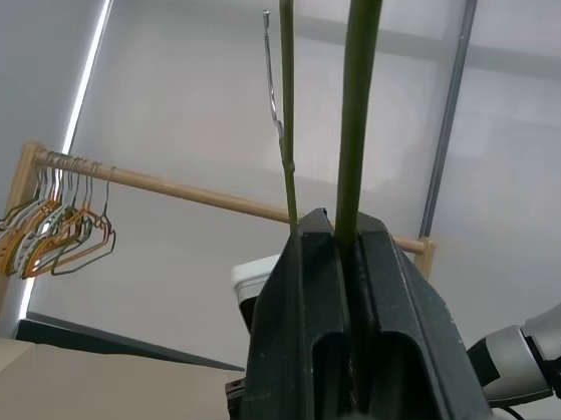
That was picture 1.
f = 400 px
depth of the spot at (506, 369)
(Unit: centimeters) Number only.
33.6
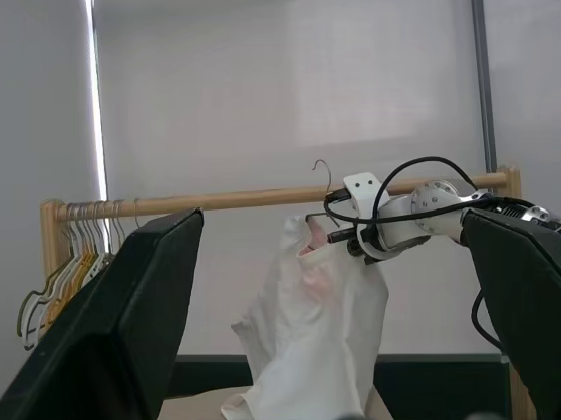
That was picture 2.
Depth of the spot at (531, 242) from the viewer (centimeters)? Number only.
7.7
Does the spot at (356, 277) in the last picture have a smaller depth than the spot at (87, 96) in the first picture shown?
yep
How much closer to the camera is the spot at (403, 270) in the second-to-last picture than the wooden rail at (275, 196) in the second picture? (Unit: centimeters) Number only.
60.7
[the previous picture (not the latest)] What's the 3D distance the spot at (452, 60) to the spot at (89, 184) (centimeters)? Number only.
96.4
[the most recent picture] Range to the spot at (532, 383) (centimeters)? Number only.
7.6
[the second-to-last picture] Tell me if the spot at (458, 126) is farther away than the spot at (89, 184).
yep
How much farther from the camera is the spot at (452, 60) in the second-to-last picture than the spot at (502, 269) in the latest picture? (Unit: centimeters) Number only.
97.8
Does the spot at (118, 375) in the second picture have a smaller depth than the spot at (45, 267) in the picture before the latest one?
yep
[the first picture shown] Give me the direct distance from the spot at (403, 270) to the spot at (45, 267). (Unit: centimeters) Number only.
69.4
